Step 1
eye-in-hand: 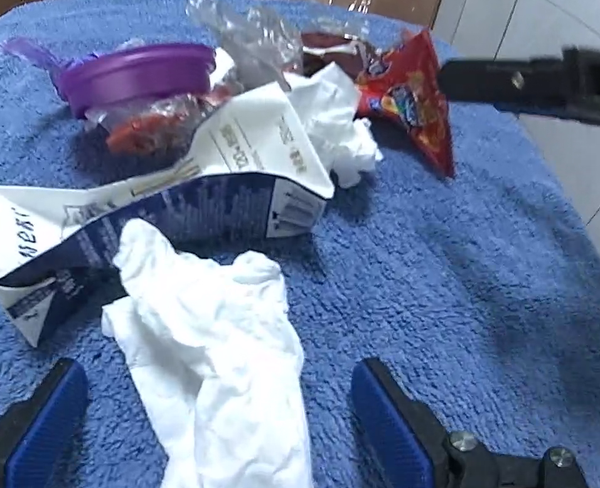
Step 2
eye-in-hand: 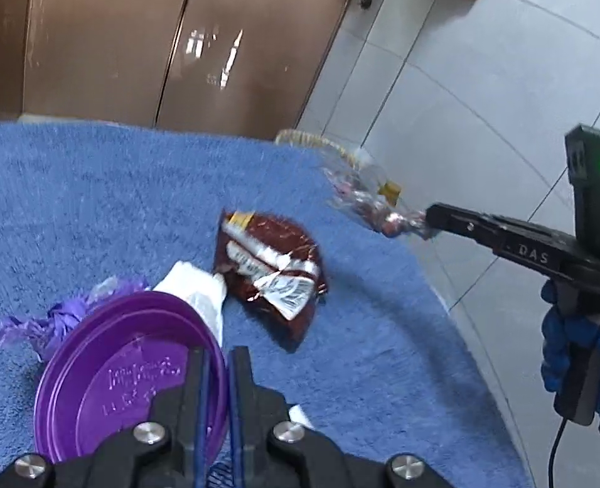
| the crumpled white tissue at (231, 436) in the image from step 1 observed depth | 86 millimeters |
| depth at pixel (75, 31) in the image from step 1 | 280 millimeters |
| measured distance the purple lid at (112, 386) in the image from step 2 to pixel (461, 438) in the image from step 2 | 273 millimeters |
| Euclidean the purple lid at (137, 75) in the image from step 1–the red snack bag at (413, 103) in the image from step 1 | 149 millimeters |
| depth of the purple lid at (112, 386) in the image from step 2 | 135 millimeters |
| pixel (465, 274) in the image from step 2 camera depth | 752 millimeters |
